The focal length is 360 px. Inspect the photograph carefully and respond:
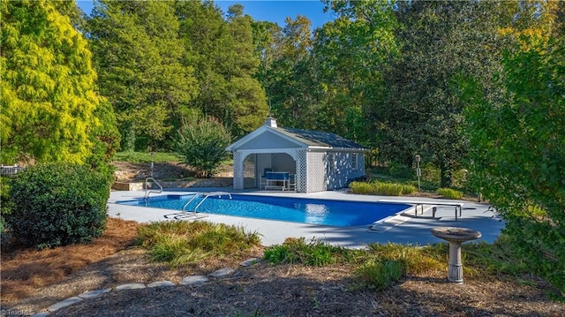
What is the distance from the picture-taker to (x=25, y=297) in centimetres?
432

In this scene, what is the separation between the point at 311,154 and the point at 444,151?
21.0 ft

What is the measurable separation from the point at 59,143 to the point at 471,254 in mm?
8532

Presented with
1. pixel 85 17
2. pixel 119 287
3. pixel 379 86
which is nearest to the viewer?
pixel 119 287

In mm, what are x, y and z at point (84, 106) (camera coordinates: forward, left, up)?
(8477, 4639, 1219)

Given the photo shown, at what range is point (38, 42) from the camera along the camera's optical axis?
26.6 feet

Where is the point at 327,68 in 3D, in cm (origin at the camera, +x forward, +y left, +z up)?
(2947, -370, 733)

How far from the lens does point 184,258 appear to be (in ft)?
17.3

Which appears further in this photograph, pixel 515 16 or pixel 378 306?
pixel 515 16

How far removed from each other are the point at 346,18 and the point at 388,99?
914cm

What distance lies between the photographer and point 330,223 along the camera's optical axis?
1051 cm

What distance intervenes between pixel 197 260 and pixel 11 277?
7.93 feet

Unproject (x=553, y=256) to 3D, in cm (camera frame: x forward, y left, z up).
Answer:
(284, -213, -77)

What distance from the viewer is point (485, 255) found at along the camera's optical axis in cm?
525

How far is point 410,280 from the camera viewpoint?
4434mm

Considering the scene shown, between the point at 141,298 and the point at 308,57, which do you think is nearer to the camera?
the point at 141,298

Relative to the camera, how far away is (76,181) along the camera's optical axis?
6.36 meters

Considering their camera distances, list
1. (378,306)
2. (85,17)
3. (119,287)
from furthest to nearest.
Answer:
(85,17), (119,287), (378,306)

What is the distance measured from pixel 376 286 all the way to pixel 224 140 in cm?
1818

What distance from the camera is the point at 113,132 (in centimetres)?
1235

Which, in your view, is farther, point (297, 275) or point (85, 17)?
point (85, 17)

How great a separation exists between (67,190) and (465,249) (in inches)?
257

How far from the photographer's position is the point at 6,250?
618 centimetres
